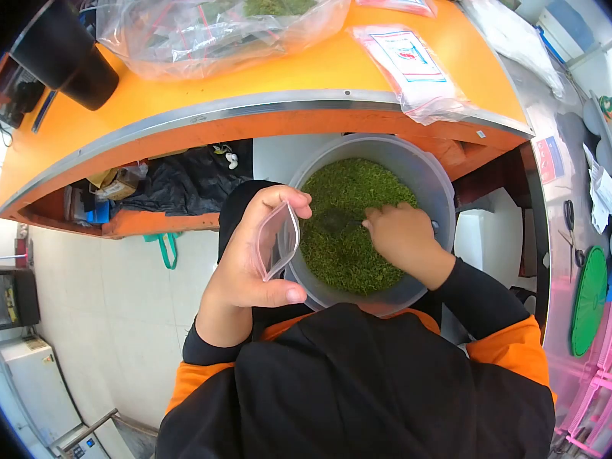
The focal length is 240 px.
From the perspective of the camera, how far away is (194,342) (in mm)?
259

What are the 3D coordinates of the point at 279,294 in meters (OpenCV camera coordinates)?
(-0.018, 0.043, 0.153)

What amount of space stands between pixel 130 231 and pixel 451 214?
1.256 metres

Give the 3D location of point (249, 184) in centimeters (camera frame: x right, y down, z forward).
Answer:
(-22.2, -17.6, 90.3)

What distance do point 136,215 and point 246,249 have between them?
3.573 feet

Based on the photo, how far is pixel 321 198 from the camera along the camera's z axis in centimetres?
42.7

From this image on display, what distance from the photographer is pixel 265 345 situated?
0.760ft

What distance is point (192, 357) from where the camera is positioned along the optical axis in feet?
0.848

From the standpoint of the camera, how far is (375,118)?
23.3cm

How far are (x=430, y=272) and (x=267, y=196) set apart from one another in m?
0.204

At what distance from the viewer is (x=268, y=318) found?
37.7 cm

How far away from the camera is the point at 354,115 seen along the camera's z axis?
0.227 m

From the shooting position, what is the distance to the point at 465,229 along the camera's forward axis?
51.1cm

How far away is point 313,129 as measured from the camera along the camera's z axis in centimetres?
24.2

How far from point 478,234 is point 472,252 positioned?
0.063 m

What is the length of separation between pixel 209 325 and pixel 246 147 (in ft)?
2.681

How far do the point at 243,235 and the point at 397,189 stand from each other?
0.299 meters

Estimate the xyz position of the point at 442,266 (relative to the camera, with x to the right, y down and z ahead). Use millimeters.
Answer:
(161, 44, 242)
